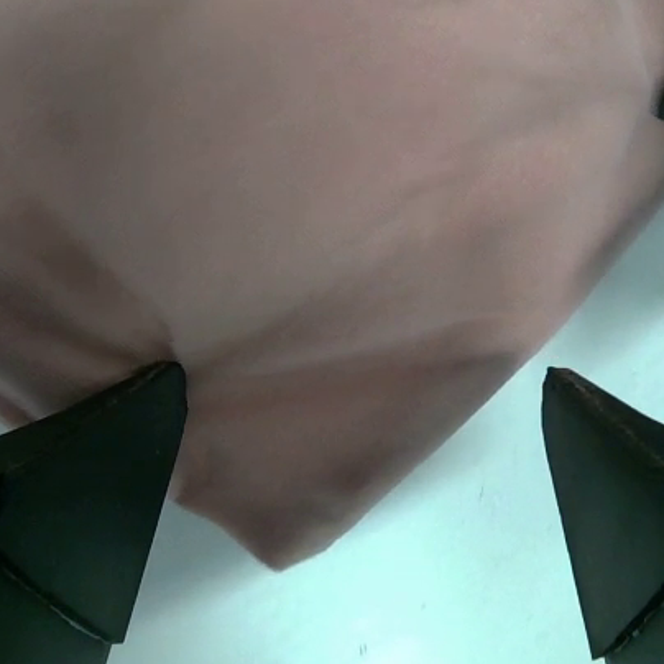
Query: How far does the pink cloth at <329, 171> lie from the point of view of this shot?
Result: 14.9 cm.
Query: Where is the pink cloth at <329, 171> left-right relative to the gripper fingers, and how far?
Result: Left by 0.7 cm.
